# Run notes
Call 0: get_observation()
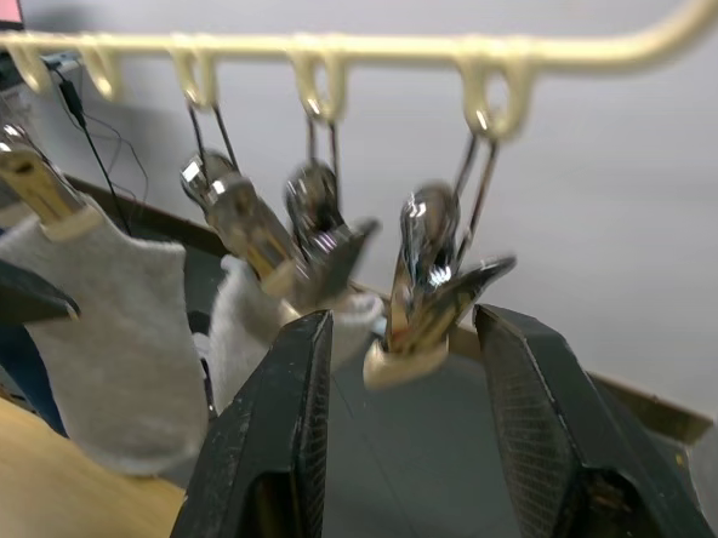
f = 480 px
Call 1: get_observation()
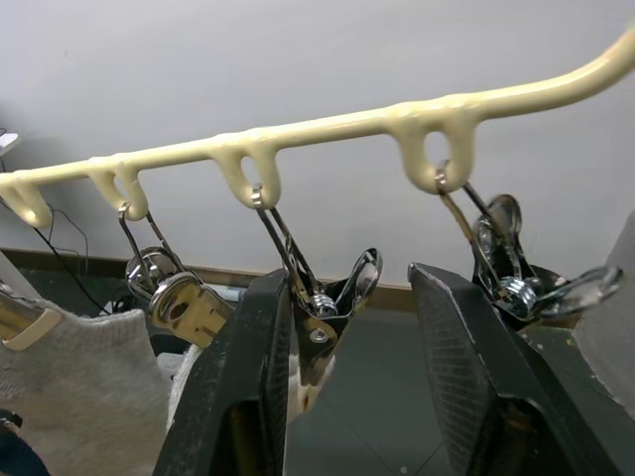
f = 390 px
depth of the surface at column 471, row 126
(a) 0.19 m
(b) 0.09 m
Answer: (b) 0.09 m
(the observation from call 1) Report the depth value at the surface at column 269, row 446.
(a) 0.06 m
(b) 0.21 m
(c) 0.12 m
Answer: (a) 0.06 m
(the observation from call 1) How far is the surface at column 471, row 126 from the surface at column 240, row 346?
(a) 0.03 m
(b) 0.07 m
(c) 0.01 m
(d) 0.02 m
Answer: (b) 0.07 m
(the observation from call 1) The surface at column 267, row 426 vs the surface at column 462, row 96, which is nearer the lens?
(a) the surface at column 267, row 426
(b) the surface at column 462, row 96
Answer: (a) the surface at column 267, row 426
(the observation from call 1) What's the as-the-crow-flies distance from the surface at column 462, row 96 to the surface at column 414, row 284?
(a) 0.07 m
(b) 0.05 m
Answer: (b) 0.05 m
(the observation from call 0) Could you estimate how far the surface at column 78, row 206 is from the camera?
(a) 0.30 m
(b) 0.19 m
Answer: (b) 0.19 m
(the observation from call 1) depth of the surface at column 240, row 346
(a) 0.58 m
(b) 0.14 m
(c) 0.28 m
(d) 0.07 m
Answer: (d) 0.07 m
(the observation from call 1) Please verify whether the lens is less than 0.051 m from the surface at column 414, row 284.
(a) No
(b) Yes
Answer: (a) No
